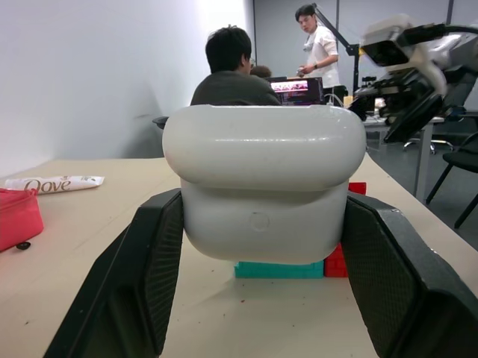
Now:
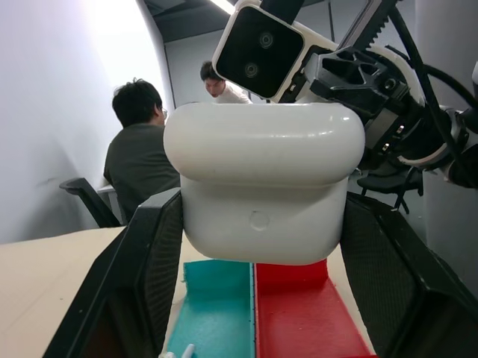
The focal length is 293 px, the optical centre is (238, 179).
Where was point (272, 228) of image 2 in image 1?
moved
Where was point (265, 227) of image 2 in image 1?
moved
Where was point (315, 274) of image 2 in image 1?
hidden
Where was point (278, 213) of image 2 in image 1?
moved
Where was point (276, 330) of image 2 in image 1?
hidden
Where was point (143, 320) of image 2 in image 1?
on the gripper
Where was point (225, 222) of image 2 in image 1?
moved
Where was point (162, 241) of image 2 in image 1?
on the gripper
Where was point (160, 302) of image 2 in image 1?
on the gripper
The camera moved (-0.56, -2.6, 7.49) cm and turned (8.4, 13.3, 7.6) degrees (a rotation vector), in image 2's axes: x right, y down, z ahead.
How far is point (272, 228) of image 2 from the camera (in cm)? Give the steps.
Match in image 1: it moved, so can't triangulate
Depth by eye ≈ 8.9 cm
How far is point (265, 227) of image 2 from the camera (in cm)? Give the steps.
Match in image 1: it moved, so can't triangulate
Depth by eye ≈ 8.9 cm
